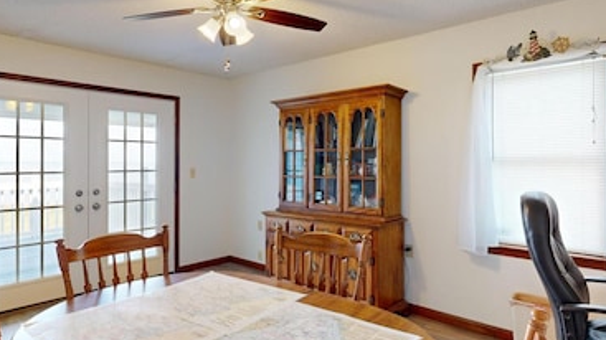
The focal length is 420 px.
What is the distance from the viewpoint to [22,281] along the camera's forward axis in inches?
137

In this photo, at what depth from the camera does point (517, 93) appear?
111 inches

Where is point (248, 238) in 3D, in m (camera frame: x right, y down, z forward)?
(-0.62, 0.78, 4.80)

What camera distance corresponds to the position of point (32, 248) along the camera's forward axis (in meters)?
3.52

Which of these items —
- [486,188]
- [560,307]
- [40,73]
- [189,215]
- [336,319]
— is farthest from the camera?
[189,215]

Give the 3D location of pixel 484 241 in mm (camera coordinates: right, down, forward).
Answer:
(1277, 500, 2911)

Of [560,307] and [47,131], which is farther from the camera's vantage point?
[47,131]

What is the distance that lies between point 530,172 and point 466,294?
3.32 feet

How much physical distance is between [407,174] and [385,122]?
0.49 metres

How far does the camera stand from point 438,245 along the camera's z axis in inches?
128

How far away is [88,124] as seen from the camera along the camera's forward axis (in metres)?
3.78

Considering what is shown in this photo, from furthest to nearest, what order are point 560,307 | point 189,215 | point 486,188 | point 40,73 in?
1. point 189,215
2. point 40,73
3. point 486,188
4. point 560,307

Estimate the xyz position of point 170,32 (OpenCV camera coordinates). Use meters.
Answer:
(-1.01, -1.07, 3.18)

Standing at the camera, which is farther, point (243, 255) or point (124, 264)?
point (243, 255)

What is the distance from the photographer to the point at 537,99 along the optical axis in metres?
2.74

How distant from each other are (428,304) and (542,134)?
1.55 metres

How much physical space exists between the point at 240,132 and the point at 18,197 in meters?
2.26

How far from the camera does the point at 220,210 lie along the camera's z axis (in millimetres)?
4898

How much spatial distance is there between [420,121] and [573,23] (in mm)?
1197

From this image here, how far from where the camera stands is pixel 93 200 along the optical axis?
3.83 meters

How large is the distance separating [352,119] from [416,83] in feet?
1.95

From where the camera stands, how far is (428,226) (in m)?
3.30

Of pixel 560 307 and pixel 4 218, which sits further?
pixel 4 218
